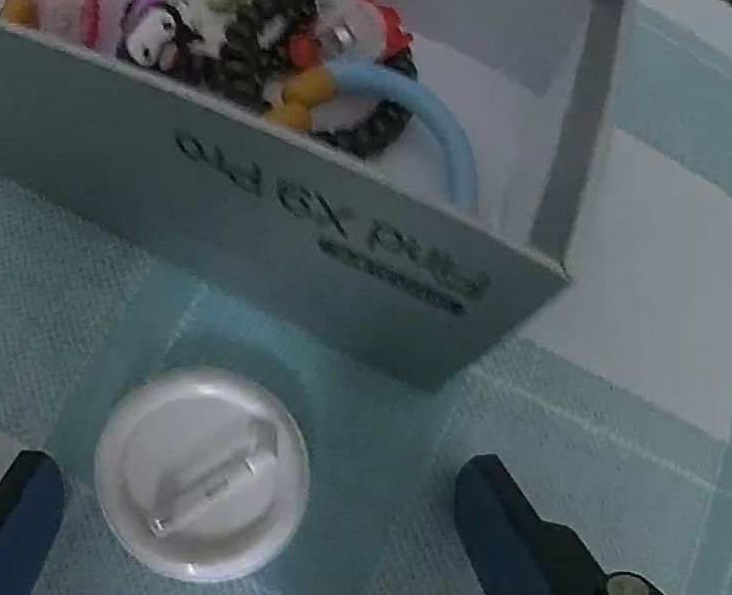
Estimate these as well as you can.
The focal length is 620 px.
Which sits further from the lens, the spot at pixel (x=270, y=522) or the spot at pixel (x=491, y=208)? spot at pixel (x=491, y=208)
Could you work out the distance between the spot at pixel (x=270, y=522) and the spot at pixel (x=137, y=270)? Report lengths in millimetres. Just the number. 61
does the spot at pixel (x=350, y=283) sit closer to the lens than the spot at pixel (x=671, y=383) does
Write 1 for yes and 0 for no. 1
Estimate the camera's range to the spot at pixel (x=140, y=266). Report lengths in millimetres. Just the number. 129
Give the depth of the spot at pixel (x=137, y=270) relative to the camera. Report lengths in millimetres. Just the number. 128
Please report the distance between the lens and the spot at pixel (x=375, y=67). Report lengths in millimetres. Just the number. 137
